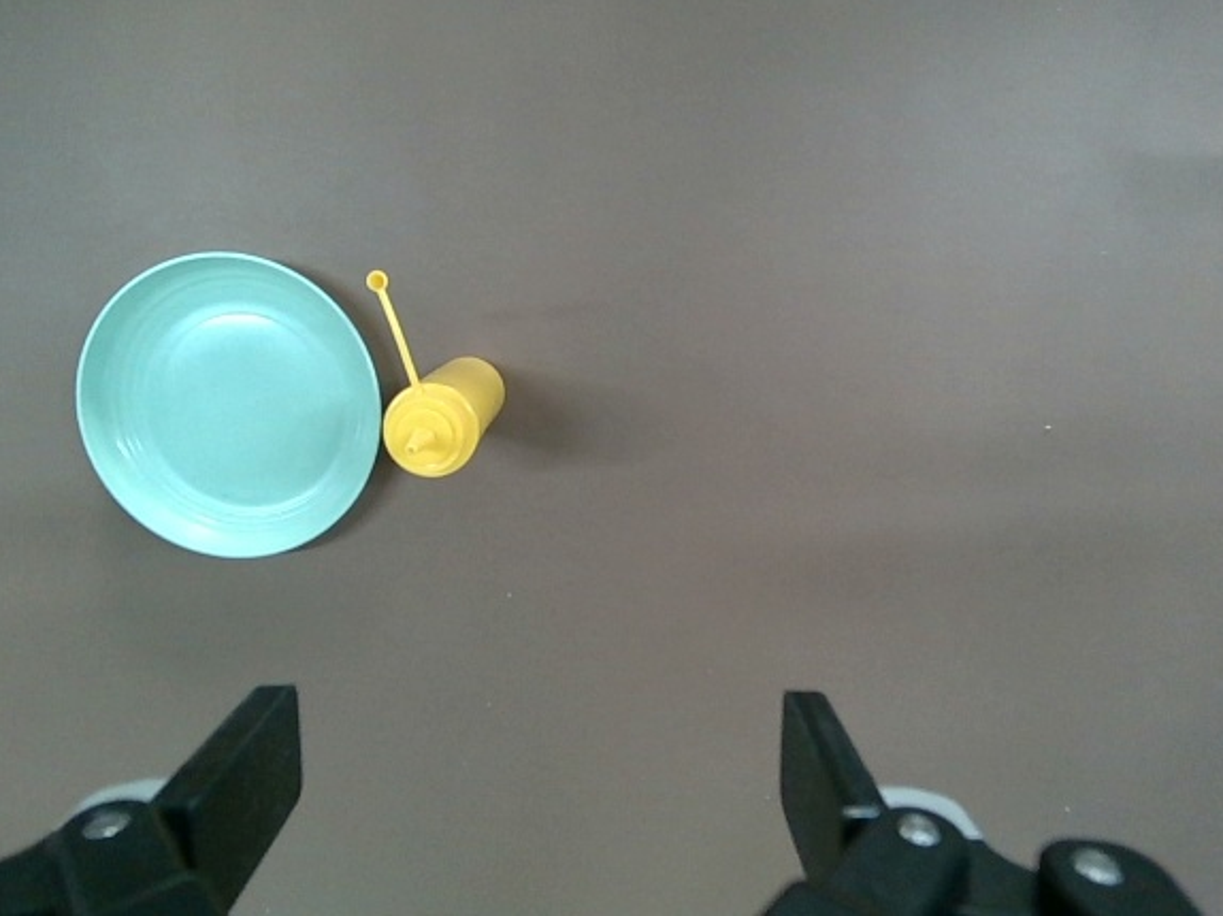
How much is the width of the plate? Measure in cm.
That'd be about 19.9 cm.
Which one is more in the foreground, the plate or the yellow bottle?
The yellow bottle is closer.
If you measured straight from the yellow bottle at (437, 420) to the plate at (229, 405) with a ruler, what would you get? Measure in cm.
roughly 22.4 cm
